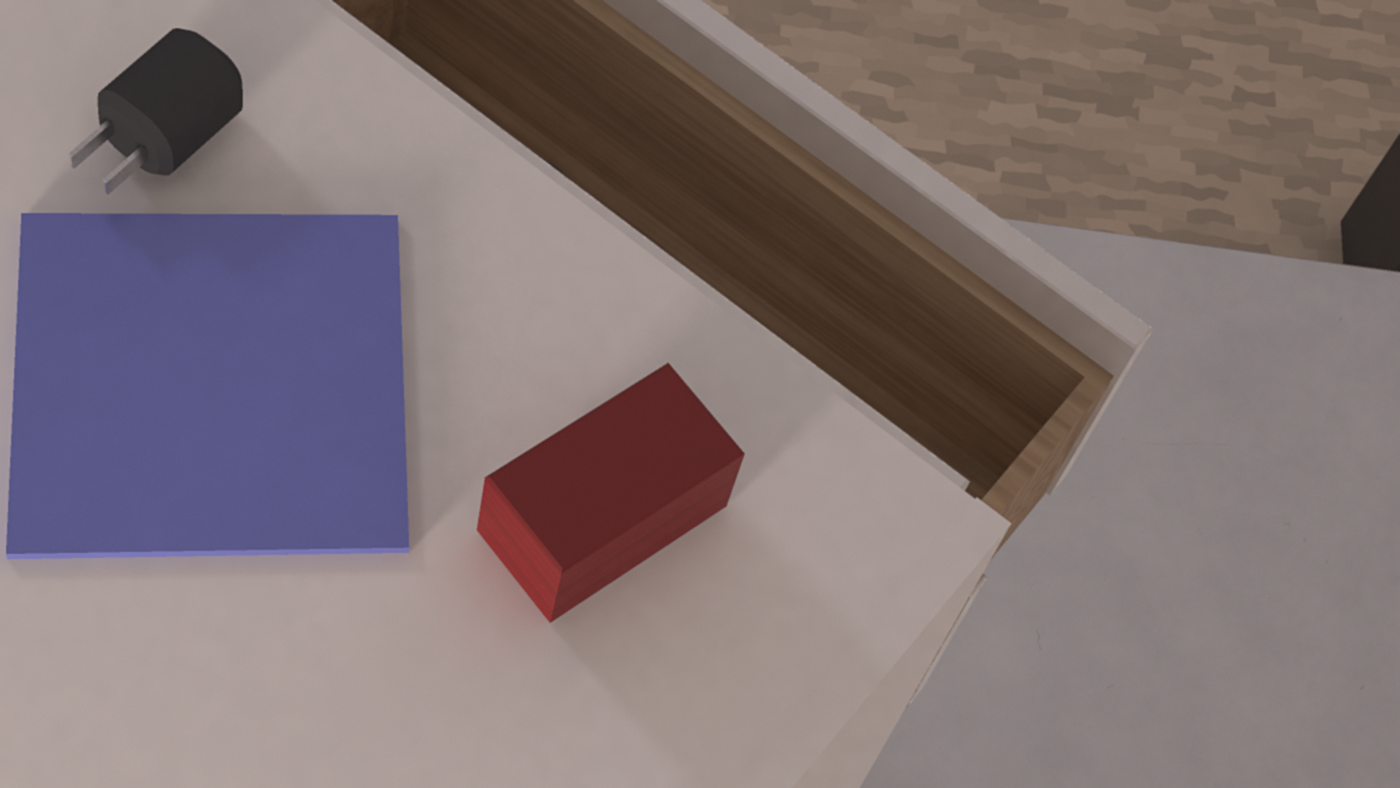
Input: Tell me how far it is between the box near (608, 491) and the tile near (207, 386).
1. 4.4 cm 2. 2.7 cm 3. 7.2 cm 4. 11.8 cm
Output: 4
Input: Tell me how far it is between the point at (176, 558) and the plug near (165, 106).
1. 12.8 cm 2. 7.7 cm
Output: 1
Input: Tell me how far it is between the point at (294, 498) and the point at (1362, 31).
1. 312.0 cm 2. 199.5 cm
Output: 2
